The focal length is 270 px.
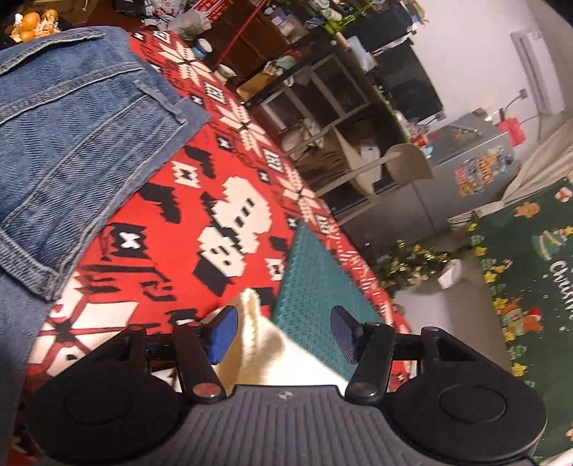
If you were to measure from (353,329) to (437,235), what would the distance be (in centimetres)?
200.8

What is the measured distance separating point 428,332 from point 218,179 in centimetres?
23.1

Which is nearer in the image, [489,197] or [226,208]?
[226,208]

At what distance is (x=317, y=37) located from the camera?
125.2 cm

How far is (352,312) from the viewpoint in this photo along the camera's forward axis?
0.39 metres

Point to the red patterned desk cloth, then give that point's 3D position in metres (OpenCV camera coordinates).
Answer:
(150,229), at (-0.096, -0.014, 0.172)

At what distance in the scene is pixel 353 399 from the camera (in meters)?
0.06

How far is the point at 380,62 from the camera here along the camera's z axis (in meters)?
1.49

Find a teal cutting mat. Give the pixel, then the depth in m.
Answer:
(315, 272), 0.341 m

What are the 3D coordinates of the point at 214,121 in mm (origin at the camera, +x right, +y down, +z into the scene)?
(-87, -156, 289)

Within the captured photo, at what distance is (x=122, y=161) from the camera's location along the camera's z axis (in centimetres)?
13.7

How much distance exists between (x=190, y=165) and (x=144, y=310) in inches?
5.65

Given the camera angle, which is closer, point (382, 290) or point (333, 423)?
point (333, 423)

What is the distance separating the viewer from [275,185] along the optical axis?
1.144 ft

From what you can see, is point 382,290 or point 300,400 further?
point 382,290

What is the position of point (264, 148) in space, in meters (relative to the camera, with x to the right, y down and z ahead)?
(-0.032, -0.145, 0.365)

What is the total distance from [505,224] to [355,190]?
1.07 meters

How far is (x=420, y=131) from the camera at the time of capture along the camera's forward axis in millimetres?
1634

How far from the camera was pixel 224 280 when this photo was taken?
0.697ft
